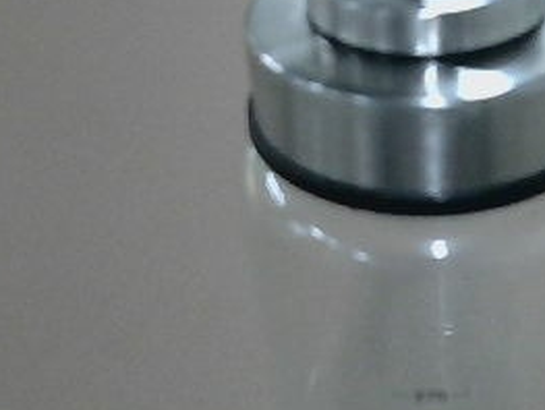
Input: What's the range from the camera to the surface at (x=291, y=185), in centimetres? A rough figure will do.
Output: About 13 centimetres from the camera.
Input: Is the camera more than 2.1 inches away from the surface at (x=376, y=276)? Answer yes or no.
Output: Yes
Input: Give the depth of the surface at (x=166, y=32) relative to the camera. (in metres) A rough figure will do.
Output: 0.47 metres.
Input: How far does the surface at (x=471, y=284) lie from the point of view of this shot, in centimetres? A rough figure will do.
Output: 13 centimetres from the camera.
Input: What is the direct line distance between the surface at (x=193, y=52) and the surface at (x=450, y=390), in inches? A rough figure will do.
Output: About 13 inches apart.
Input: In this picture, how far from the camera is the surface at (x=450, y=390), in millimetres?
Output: Around 141 millimetres.
